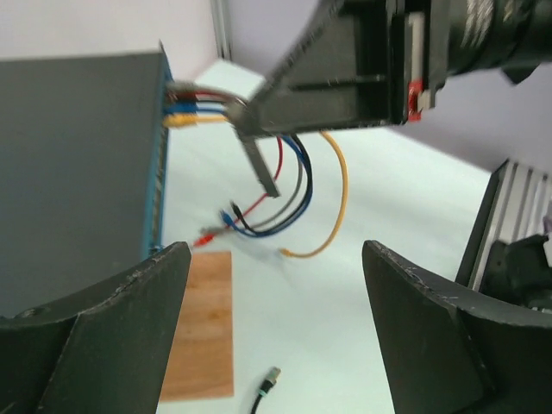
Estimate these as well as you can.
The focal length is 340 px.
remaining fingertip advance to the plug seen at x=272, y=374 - 4.4cm
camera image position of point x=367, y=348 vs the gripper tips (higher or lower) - lower
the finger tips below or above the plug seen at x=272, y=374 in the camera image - above
